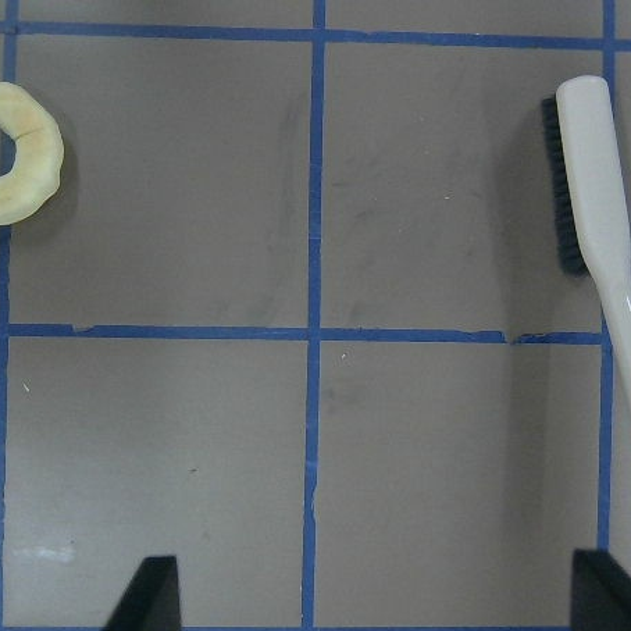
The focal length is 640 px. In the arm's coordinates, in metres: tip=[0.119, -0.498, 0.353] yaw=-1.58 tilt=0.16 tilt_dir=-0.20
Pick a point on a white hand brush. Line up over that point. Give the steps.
White hand brush: pixel (606, 238)
Going straight down, the gripper lands at: (328, 433)
Offset right in the picture ~ 0.201 m
Offset up in the picture ~ 0.143 m
Picture right, in the arm's axes = (cos(yaw), sin(yaw)) = (cos(-1.58), sin(-1.58)) = (-0.009, -1.000)
Picture up, in the arm's axes = (-sin(yaw), cos(yaw)) = (1.000, -0.009)
Move = offset right * picture right + offset up * picture up = 0.201 * (-0.009, -1.000) + 0.143 * (1.000, -0.009) = (0.141, -0.202) m
Goal = tip + move = (0.119, -0.498) + (0.141, -0.202) = (0.260, -0.700) m
Length of the move = sqrt(0.141**2 + (-0.202)**2) = 0.246 m
Lined up to begin with (within 0.02 m)? 0.246 >= 0.02, so no
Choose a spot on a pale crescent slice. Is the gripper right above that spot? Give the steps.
Pale crescent slice: pixel (41, 156)
Going straight down, the gripper lands at: (328, 433)
Offset right in the picture ~ -0.214 m
Offset up in the picture ~ 0.214 m
Picture right, in the arm's axes = (cos(yaw), sin(yaw)) = (cos(-1.58), sin(-1.58)) = (-0.009, -1.000)
Picture up, in the arm's axes = (-sin(yaw), cos(yaw)) = (1.000, -0.009)
Move = offset right * picture right + offset up * picture up = -0.214 * (-0.009, -1.000) + 0.214 * (1.000, -0.009) = (0.216, 0.212) m
Goal = tip + move = (0.119, -0.498) + (0.216, 0.212) = (0.335, -0.286) m
Length of the move = sqrt(0.216**2 + 0.212**2) = 0.303 m
Lined up (within 0.02 m)? 0.303 >= 0.02, so no
